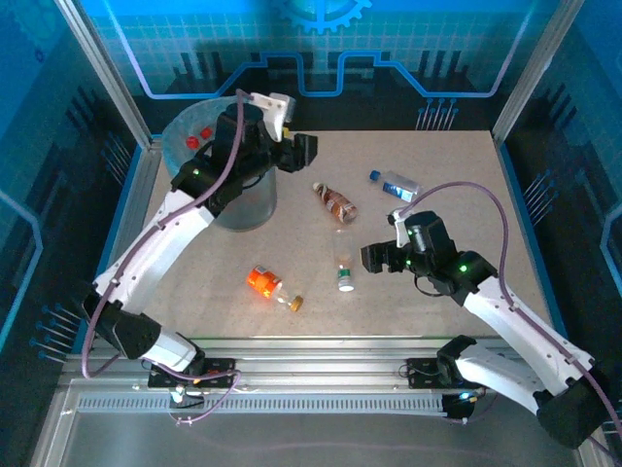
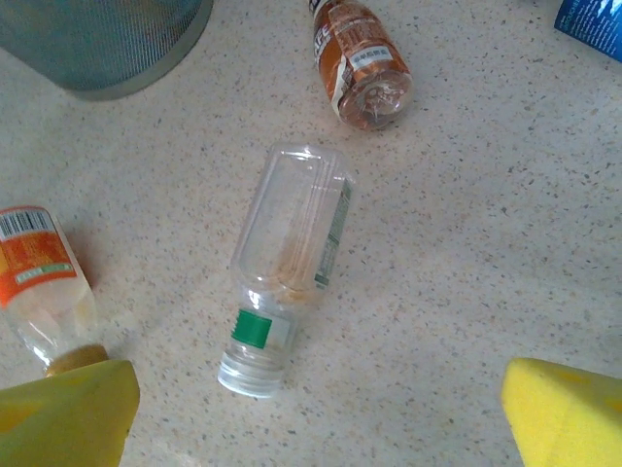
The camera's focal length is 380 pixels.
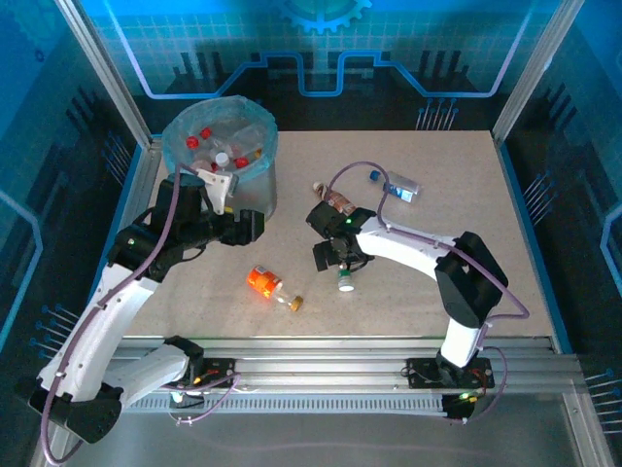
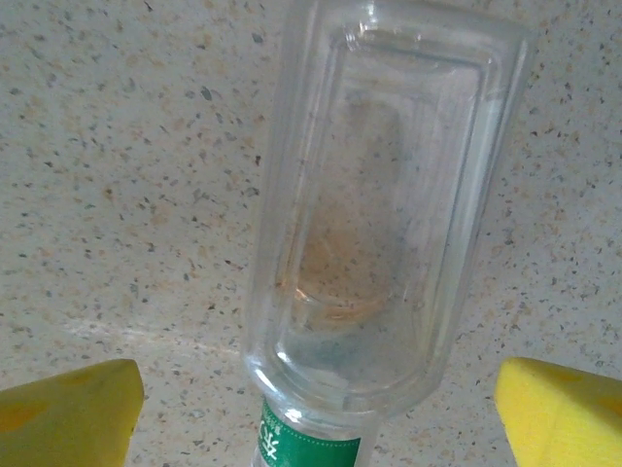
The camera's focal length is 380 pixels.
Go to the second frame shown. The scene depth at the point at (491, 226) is 0.263 m.
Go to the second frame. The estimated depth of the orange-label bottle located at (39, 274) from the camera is 0.281 m.
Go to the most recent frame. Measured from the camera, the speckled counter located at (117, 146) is 0.138 m away.
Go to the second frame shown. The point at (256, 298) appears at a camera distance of 0.232 m.
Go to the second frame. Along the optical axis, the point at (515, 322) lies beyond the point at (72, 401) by 0.170 m.
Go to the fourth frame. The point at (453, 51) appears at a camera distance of 0.137 m.
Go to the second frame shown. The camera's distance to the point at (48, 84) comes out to 0.428 m.
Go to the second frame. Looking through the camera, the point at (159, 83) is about 0.385 m away.
